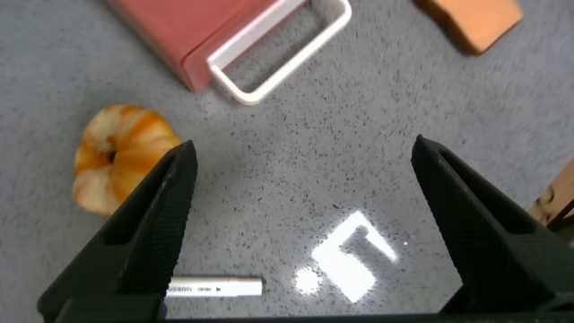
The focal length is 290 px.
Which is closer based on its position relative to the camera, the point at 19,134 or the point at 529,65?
the point at 19,134

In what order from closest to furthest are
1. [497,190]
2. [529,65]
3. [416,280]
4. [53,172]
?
[497,190], [53,172], [416,280], [529,65]

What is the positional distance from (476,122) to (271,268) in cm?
28.7

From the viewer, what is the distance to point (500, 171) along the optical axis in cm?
33.1

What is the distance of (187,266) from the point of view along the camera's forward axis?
11.00 inches

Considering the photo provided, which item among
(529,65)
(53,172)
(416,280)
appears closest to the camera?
(53,172)

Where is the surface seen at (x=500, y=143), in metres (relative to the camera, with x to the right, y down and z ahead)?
(0.256, -0.020, 0.336)

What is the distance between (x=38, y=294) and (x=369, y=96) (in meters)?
0.380

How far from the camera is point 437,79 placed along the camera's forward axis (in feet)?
1.104

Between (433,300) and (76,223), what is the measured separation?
1.207 feet

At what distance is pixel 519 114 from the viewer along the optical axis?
1.128ft

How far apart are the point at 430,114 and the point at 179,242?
1.043 feet

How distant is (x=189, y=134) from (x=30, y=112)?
0.507 ft

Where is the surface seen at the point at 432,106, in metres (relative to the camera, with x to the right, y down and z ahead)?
(0.174, -0.062, 0.331)

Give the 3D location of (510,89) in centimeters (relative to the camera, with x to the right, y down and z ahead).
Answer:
(27.7, -8.6, 34.7)

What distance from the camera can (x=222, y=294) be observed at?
0.267 meters

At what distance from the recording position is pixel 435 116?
330mm

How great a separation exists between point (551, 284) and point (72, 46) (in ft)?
1.269

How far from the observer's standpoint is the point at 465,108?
13.24 inches

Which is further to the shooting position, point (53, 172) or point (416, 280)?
point (416, 280)

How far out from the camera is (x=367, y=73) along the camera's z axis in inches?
12.87

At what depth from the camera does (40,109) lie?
28.3 centimetres

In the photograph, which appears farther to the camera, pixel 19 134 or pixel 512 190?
pixel 512 190
